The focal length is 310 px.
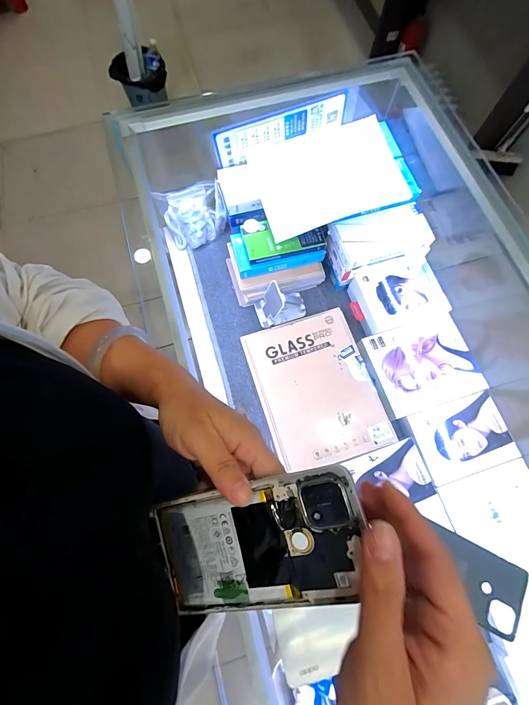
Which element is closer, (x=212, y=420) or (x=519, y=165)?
(x=212, y=420)

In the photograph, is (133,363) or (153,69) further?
(153,69)

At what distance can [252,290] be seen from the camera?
68.9cm

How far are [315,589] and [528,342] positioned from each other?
0.724 m

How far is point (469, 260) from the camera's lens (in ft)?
2.235

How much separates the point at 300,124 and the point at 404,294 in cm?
41.3

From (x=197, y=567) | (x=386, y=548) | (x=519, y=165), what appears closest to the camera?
(x=386, y=548)

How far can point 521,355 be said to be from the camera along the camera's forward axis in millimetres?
645

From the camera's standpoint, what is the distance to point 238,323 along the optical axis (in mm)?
718

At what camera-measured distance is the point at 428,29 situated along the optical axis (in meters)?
1.637

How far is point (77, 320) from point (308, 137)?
65.5 cm

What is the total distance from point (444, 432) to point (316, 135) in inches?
26.63

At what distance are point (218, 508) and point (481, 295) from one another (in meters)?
0.725

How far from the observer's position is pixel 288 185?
78.2 cm

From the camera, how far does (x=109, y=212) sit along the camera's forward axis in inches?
67.63

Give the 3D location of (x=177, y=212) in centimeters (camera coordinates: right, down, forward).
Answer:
(-19.9, -32.1, 71.7)

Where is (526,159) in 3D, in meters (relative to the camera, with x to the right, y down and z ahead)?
(1.094, -0.806, 1.302)

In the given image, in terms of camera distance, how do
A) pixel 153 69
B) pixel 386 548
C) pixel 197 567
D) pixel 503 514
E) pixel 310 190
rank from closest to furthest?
pixel 386 548
pixel 197 567
pixel 503 514
pixel 310 190
pixel 153 69

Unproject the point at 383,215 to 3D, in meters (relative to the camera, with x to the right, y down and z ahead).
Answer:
(0.251, -0.288, 0.656)

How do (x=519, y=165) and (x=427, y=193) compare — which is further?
(x=519, y=165)

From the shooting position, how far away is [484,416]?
0.615 meters

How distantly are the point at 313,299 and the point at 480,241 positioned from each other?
376mm

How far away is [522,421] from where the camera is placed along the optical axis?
608 mm
